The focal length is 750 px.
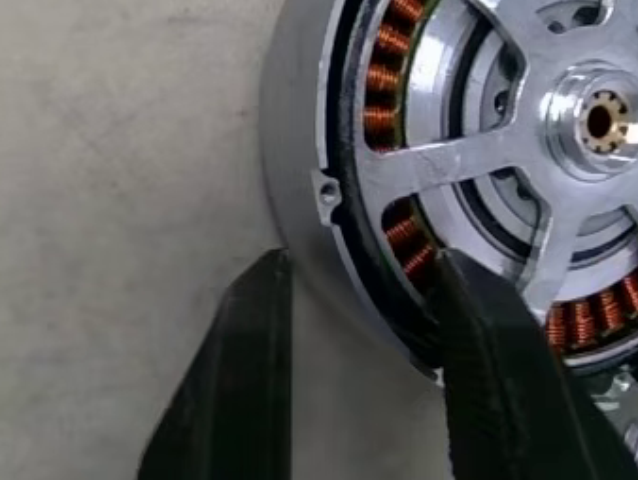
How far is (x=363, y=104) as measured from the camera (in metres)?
0.101

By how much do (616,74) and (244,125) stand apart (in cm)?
5.5

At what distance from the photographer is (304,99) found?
0.326ft

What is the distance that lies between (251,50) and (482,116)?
0.036 metres

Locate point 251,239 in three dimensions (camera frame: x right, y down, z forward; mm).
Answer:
(-10, 0, 115)

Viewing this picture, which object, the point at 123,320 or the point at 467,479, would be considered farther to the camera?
the point at 123,320

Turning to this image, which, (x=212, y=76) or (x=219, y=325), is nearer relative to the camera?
(x=219, y=325)

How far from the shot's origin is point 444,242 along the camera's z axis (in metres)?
0.104

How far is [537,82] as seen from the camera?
10.4cm

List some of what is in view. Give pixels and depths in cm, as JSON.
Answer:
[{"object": "motor housing", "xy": [319, 120], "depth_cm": 9.7}]

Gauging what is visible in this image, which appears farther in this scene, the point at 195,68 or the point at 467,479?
the point at 195,68

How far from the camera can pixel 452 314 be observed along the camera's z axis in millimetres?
91

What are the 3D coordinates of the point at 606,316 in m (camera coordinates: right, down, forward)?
(0.043, 0.011, 0.116)

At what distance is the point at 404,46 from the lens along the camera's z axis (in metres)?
0.101

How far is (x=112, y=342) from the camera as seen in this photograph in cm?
10.8

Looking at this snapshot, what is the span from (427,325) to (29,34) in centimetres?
6.8

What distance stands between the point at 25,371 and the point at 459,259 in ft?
0.201

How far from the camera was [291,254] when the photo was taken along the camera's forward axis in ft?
0.351
